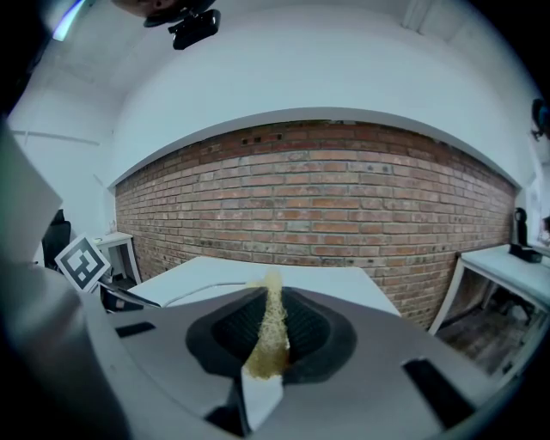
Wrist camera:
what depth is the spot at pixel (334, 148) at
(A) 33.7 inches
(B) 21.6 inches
B
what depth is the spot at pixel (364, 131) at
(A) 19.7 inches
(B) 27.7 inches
A
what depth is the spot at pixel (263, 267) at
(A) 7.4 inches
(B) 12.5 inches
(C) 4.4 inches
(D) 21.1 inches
D
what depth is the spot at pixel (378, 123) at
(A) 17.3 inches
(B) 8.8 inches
A
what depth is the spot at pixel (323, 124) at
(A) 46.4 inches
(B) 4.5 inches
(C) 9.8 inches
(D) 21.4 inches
D
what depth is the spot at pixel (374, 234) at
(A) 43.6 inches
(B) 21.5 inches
B
